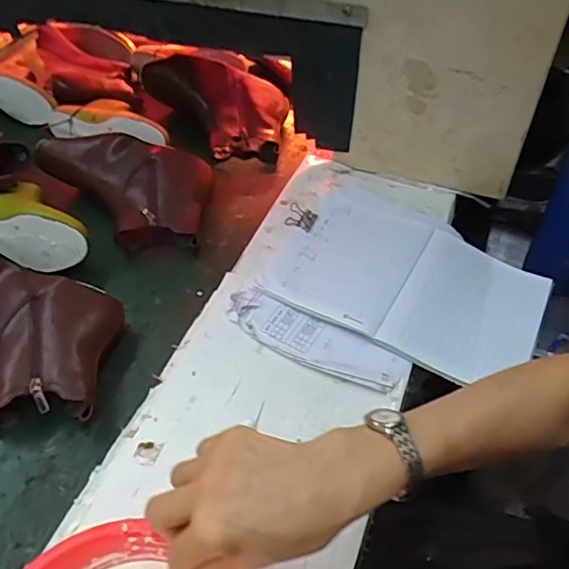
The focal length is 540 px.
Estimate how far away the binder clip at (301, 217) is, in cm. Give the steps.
Edge pixels: (289, 207), (318, 216)
Actual size ≈ 4.0 cm
Size in pixels = √((318 − 289)² + (216 − 207)²) = 30 px
Depth = focal length × actual size ÷ size in pixels = 540 × 4.0 ÷ 30 = 72.0 cm
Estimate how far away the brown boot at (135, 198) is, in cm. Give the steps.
Edge pixels: (33, 153), (209, 199)
Actual size ≈ 25.8 cm
Size in pixels = √((209 − 33)² + (199 − 153)²) = 182 px
Depth = focal length × actual size ÷ size in pixels = 540 × 25.8 ÷ 182 = 76.5 cm
